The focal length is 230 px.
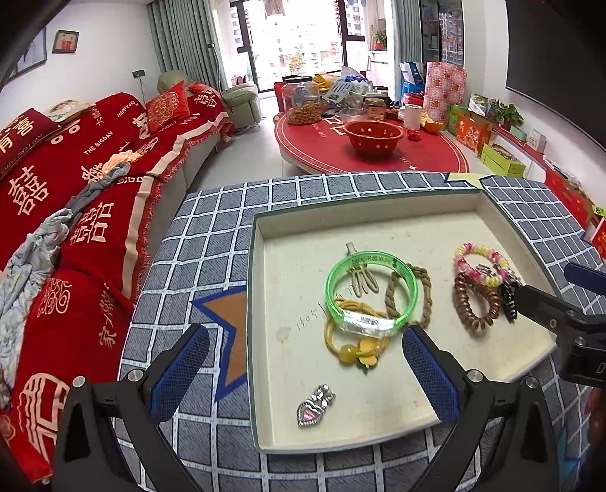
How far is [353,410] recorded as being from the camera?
13.7cm

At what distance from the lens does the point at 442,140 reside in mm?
706

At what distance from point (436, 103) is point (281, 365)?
8.594 feet

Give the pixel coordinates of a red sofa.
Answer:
(76, 189)

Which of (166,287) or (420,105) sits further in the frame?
(420,105)

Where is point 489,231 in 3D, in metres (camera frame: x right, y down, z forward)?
(0.236, -0.035, 0.231)

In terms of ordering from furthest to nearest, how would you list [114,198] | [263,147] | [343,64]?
1. [343,64]
2. [263,147]
3. [114,198]

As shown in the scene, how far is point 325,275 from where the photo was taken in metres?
0.216

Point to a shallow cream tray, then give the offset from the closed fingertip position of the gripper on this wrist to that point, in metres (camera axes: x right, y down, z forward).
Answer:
(264, 235), offset (-0.044, -0.061, 0.122)

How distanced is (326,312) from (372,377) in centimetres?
6.6

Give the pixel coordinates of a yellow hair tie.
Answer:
[349, 352]

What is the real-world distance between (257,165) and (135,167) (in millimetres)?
936

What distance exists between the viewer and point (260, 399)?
0.132 meters

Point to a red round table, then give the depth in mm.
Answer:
(378,159), 606 mm

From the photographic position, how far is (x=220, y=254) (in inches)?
9.97

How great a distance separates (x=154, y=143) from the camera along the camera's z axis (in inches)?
41.67

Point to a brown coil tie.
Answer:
(473, 307)

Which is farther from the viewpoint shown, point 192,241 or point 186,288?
point 192,241

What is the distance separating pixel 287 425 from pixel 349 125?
2.436ft

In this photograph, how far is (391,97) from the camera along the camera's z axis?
2666 millimetres

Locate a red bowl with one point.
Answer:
(373, 134)

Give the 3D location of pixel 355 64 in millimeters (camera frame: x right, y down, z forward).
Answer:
(935, -3640, 3174)

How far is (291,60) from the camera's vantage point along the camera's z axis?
307.9cm
